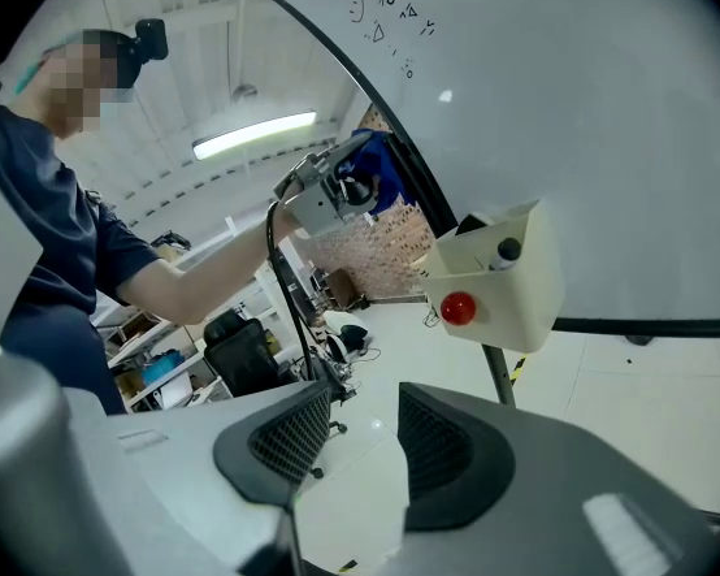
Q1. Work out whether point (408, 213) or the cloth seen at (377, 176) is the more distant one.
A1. Point (408, 213)

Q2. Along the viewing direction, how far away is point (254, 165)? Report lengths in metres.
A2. 2.16 m

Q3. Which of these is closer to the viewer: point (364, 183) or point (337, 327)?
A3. Point (364, 183)

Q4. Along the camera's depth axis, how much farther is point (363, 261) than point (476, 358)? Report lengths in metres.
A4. 2.42 m

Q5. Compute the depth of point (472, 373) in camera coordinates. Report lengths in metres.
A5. 1.04 m

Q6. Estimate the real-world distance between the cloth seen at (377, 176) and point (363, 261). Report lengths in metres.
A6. 3.29 m

